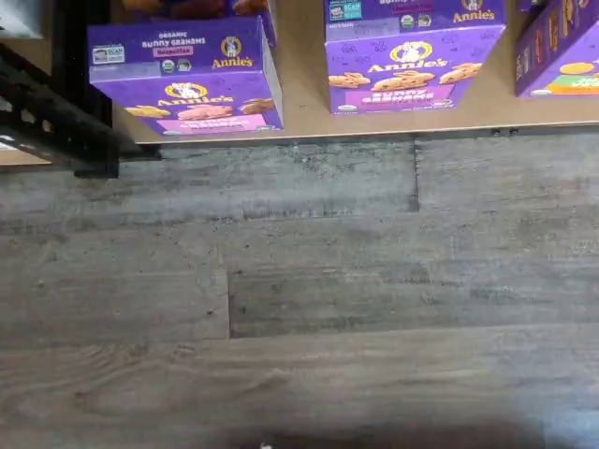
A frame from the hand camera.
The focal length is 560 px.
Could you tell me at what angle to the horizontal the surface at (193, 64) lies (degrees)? 7°
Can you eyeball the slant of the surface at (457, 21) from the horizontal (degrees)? 7°
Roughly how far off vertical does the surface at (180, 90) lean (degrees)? 1°
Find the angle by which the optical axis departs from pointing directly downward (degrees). 8°
